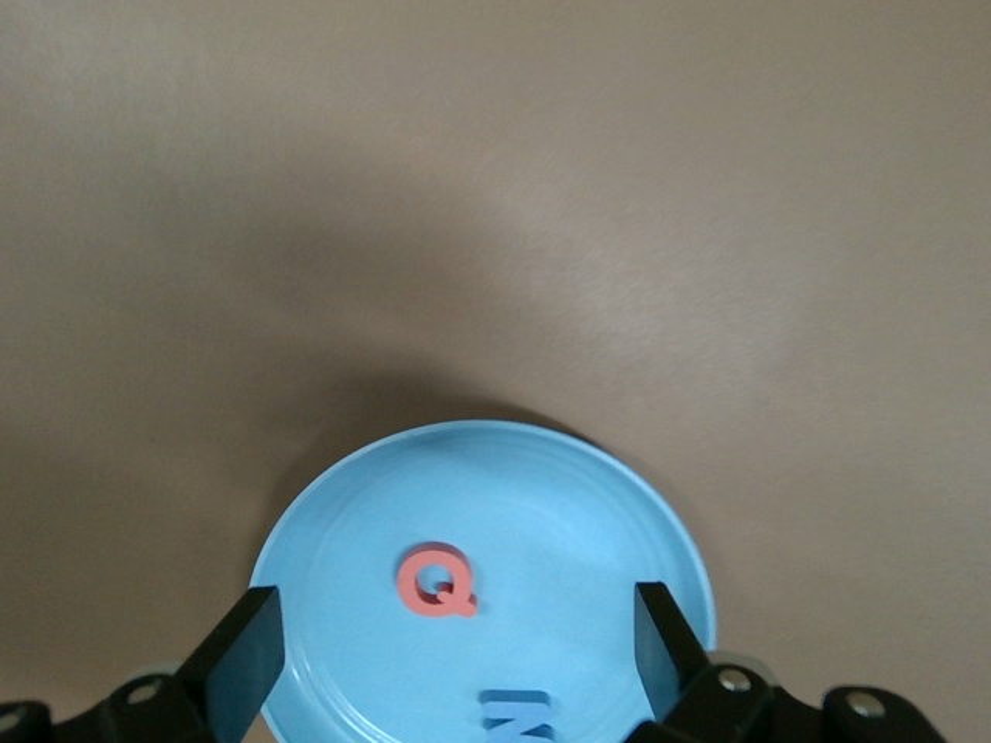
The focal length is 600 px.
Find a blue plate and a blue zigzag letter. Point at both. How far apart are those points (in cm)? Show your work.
Blue plate: pixel (511, 496), depth ≈ 25.8 cm
Blue zigzag letter: pixel (519, 717), depth ≈ 27.1 cm
Gap across the image ≈ 10.4 cm
Depth gap = 27.1 - 25.8 = 1.3 cm
Straight-line distance = sqrt(gap across the image^2 + depth gap^2) = sqrt(10.4^2 + 1.3^2) = 10.5 cm
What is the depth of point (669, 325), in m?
0.25
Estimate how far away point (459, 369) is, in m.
0.25
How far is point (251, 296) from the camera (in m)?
0.25
